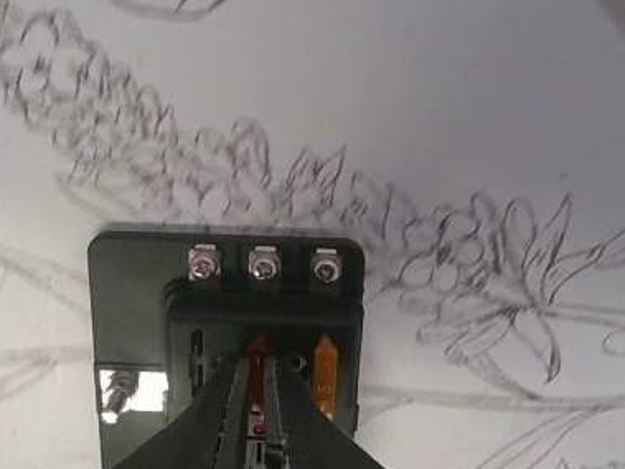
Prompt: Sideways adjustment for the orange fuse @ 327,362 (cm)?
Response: 2.1 centimeters to the right.

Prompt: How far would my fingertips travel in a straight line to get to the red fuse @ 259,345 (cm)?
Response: About 1.3 centimeters.

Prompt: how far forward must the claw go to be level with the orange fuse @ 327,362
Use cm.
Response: About 0.7 centimeters.

